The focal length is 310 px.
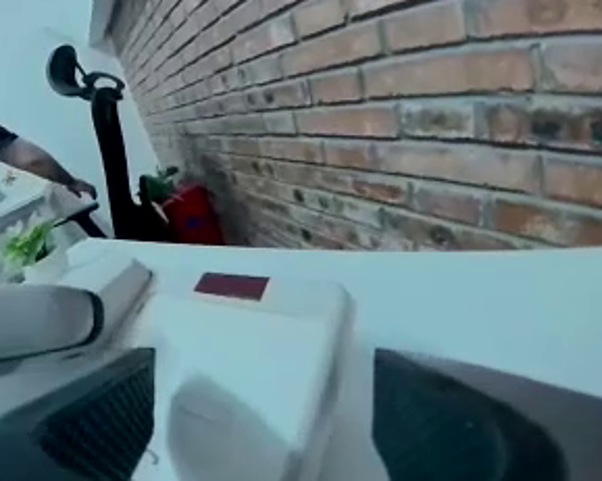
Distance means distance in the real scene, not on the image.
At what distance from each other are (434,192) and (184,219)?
104.3 cm

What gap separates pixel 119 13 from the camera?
108.2 cm

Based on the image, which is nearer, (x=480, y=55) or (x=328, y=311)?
(x=328, y=311)

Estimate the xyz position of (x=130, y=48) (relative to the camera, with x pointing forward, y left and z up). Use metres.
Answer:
(1.201, 0.810, 0.912)

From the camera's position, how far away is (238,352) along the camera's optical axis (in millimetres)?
113

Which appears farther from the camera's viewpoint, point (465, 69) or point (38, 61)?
point (38, 61)

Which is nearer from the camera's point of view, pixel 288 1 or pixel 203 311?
pixel 203 311

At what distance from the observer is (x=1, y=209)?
3.748 ft

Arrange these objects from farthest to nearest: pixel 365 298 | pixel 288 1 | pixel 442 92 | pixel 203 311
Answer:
pixel 288 1, pixel 442 92, pixel 365 298, pixel 203 311

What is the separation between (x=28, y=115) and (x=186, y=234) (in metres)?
1.297

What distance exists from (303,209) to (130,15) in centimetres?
114.7

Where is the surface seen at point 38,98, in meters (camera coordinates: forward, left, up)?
(1.346, 1.524, 0.798)

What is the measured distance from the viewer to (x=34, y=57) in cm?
125.5

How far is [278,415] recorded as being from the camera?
9.3cm

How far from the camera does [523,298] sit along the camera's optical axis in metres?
0.172

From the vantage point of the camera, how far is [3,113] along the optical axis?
4.087ft

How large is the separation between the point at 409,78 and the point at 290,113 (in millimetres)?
274

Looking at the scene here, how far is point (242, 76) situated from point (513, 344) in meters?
0.686

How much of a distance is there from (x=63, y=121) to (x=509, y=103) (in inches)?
82.22

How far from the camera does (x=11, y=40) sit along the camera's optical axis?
114.0 centimetres

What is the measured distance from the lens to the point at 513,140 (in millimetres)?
309

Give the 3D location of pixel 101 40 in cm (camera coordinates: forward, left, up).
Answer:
(137.2, 114.2, 114.1)

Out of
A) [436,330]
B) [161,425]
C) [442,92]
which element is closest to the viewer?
[161,425]
